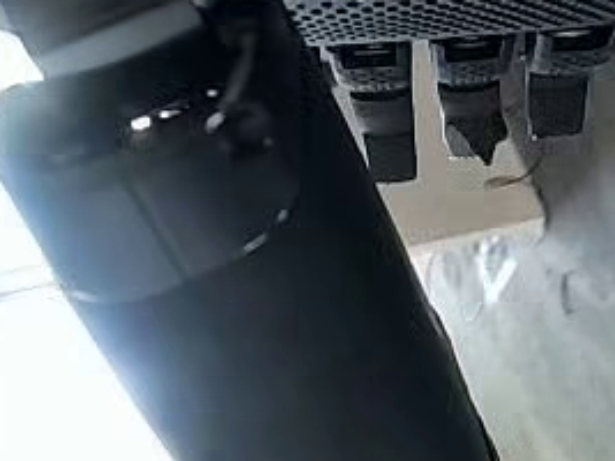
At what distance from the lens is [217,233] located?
0.059 meters

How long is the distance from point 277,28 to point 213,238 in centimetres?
1.9

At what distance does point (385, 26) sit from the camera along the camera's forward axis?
3.58 inches

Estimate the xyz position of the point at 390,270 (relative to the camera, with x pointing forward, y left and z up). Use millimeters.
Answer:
(68, -8, -4)

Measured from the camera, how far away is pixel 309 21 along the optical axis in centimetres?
9.1

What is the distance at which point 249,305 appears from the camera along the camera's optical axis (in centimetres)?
6.2

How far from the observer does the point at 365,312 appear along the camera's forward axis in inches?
2.58

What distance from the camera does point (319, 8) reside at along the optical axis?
87 millimetres

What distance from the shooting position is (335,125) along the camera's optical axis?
64mm

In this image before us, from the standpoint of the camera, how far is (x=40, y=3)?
5.8 cm

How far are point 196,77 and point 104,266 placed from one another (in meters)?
0.017

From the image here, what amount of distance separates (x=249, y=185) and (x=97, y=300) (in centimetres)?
1.7

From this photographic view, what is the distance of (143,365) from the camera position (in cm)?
6.4

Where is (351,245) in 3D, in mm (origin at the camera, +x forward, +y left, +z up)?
(64, -4, -1)

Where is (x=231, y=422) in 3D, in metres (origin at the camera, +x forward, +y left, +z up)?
(0.066, 0.007, -0.018)

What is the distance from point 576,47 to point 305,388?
0.290 ft
